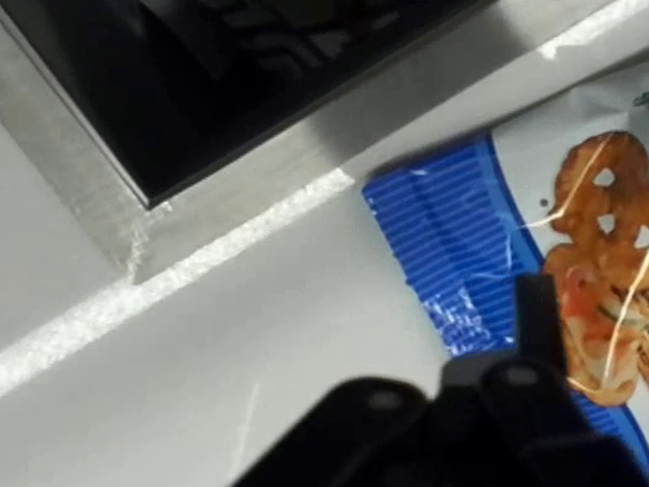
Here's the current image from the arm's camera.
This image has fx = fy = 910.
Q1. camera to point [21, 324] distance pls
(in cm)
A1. 27.7

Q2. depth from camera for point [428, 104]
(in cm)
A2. 24.6

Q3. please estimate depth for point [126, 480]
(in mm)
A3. 294

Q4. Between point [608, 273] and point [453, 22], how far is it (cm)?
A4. 8.1

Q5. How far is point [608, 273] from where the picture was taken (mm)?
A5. 244

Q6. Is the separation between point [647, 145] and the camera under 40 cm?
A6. yes

